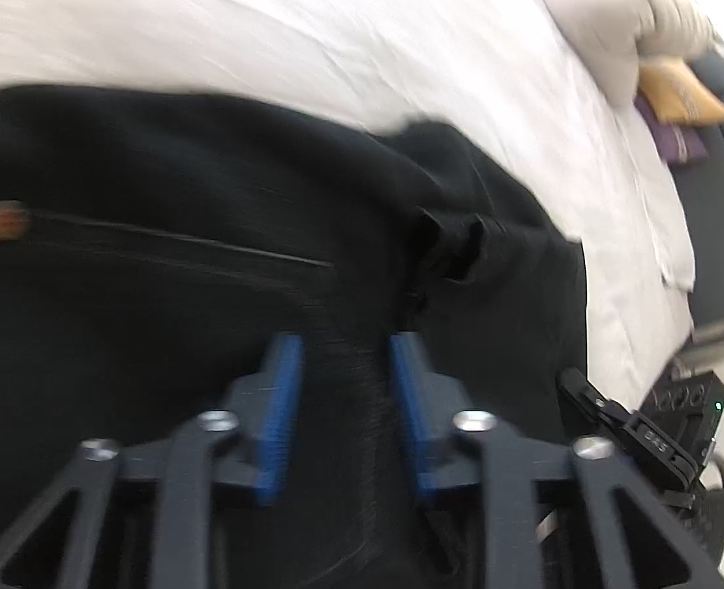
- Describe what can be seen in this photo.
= A dark piece of fabric, which looks like a garment, lies on a white sheet-like surface, with a gripper's two jaws over it. Another black device reaches in from the right. Cushion-like items in pale, yellow and purple tones are in the upper right corner.
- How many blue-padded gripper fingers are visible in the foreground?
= Two fingers.
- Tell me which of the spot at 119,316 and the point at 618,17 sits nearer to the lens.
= spot at 119,316
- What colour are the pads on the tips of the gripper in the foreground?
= The pads are blue.
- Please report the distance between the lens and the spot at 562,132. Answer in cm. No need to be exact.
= 55
